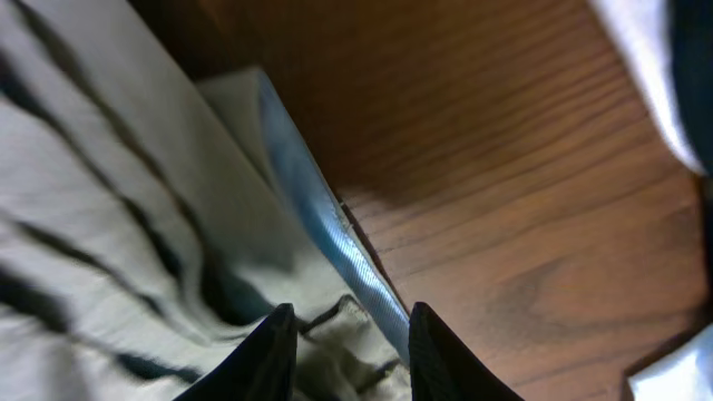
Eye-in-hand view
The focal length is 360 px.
Input: Relative to the camera, is point (22, 215) farther off than point (382, 346)? (yes/no)
Output: No.
Input: Would you say point (490, 45) is behind point (615, 198), depth-wise, from the camera's view? (yes/no)
Output: No.
Input: Give the depth of point (145, 164) relative to the camera. Use a full sentence.
Output: The depth of point (145, 164) is 0.113 m.
Input: depth check: point (526, 242) vs point (71, 204), which is farther
Use a full sentence.
Output: Of point (526, 242) and point (71, 204), the one farther from the camera is point (526, 242).
